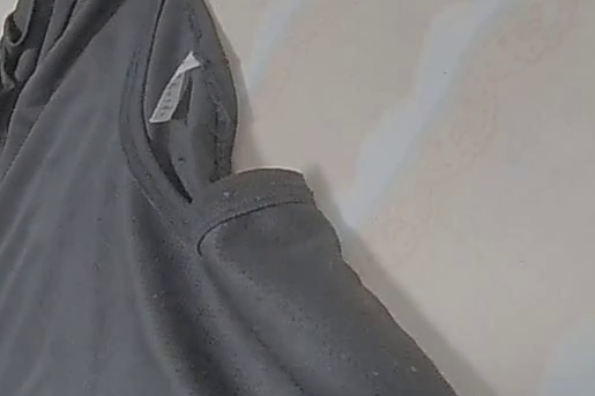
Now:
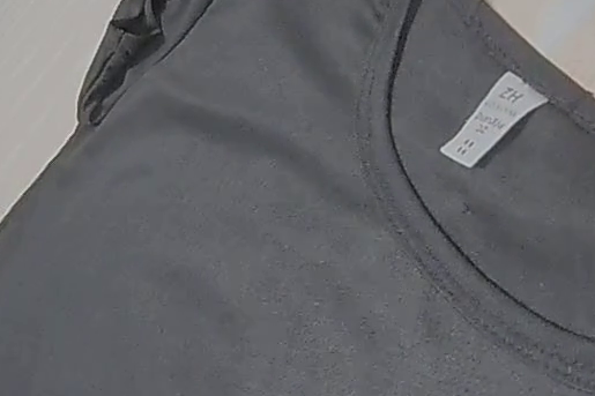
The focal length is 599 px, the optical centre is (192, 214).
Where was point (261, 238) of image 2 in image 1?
[92, 268]
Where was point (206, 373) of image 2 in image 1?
[70, 385]
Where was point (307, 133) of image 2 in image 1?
[113, 174]
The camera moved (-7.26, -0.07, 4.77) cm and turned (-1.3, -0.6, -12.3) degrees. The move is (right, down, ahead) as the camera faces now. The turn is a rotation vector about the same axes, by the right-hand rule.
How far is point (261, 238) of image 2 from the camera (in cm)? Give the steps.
In image 1: (92, 268)
Lens distortion: small
Corrected for the turn = (92, 268) rotated by (1.3, 0.6, 12.3) degrees = (91, 233)
Parallax in x = 91 − 261 = -170 px
Pixels from centre = 91 − 192 = -101 px
Depth = (focal length × move right − pixels from centre × move ahead) / parallax = (599 × (-7.26) − (-101) × 4.77) / (-170) = (-4348.74 − (-481.77)) / (-170) = -3866.97 / (-170) = 22.7 cm
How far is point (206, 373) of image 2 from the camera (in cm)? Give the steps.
In image 1: (70, 385)
Lens distortion: small
Corrected for the turn = (70, 385) rotated by (1.3, 0.6, 12.3) degrees = (45, 341)
Parallax in x = 45 − 206 = -161 px
Pixels from centre = 45 − 192 = -147 px
Depth = (focal length × move right − pixels from centre × move ahead) / parallax = (599 × (-7.26) − (-147) × 4.77) / (-161) = (-4348.74 − (-701.19)) / (-161) = -3647.55 / (-161) = 22.7 cm
